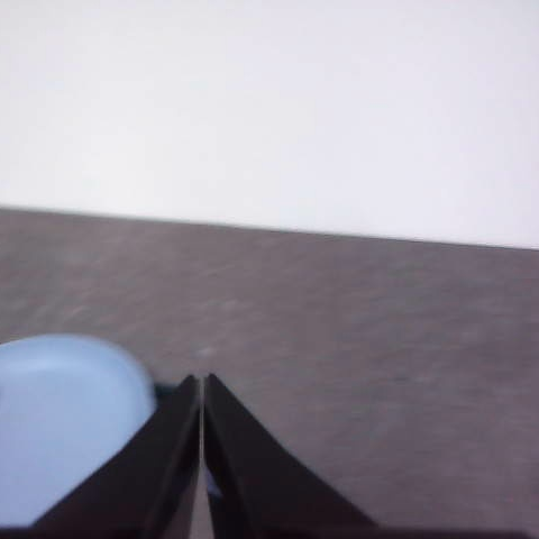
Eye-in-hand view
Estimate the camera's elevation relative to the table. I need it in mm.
346mm.

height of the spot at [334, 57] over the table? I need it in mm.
241mm.

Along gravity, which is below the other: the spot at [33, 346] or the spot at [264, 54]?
The spot at [33, 346].

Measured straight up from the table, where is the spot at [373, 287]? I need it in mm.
0mm.

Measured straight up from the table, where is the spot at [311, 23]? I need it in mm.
277mm.

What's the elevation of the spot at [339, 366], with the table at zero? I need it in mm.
0mm.

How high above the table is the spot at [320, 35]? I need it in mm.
265mm.

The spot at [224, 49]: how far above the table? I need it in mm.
244mm.

